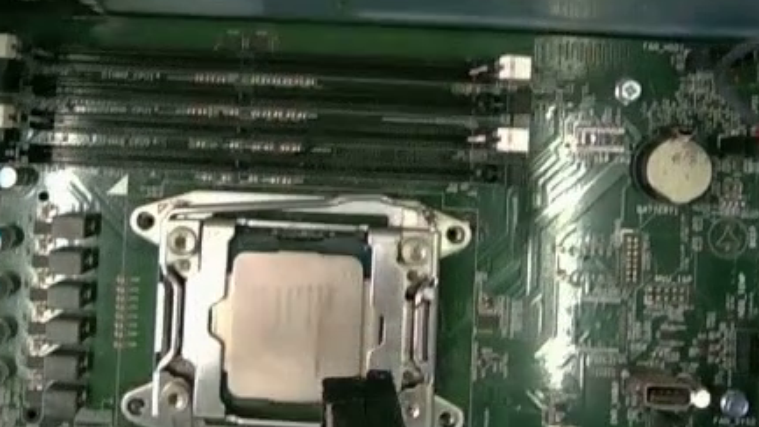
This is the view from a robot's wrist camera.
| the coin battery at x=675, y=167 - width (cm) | 2.2 |
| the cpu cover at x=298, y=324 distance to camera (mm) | 203 |
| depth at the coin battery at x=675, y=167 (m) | 0.208 |
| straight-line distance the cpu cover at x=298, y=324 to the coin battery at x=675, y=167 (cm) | 12.2 |
